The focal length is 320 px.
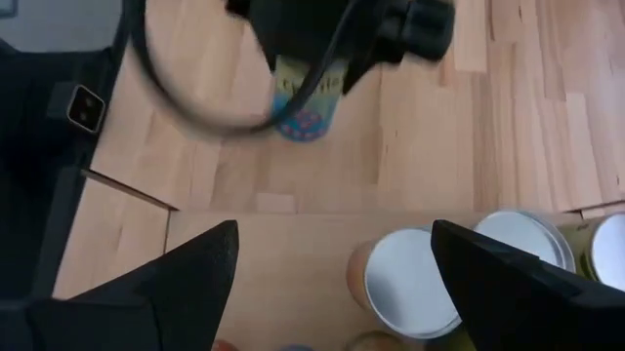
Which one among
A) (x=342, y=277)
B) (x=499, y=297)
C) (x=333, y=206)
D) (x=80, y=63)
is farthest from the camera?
(x=80, y=63)

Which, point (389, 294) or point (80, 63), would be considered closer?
point (389, 294)

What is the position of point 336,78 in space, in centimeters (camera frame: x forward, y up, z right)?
(25.4, 8.0, 2.1)

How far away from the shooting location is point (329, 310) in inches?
11.56

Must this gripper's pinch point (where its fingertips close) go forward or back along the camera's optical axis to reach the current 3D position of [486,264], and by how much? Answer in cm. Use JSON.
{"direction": "back", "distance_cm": 3.0}

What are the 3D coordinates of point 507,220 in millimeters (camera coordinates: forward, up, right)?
(220, -30, 138)

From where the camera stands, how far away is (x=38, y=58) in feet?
1.307

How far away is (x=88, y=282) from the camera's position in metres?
0.333

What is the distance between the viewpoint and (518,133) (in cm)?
38.6

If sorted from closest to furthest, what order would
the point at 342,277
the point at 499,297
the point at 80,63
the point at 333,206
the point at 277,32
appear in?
1. the point at 499,297
2. the point at 277,32
3. the point at 342,277
4. the point at 333,206
5. the point at 80,63

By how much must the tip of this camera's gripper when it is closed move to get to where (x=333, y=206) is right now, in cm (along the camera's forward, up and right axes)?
(25.2, -1.4, 1.6)

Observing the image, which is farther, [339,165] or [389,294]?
[339,165]

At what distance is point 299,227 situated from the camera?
1.030ft

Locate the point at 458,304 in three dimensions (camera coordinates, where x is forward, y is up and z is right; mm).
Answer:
(92, -37, 43)

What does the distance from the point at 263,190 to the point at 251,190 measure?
14 mm

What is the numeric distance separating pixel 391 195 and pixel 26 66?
479mm

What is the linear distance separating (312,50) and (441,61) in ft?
0.973

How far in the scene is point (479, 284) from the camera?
0.269ft

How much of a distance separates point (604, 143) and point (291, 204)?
0.388m

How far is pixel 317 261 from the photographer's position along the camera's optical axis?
305 millimetres

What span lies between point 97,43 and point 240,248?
345 mm

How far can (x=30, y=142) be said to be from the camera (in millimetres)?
369

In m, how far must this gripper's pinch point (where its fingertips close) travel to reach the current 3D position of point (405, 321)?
0.123

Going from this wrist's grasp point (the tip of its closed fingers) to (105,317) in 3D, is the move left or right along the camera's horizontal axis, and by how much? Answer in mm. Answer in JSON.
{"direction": "left", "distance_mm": 40}

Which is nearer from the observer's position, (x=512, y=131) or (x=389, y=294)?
(x=389, y=294)

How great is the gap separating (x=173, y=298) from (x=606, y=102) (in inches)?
21.15

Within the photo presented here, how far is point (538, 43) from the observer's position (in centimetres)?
42.1
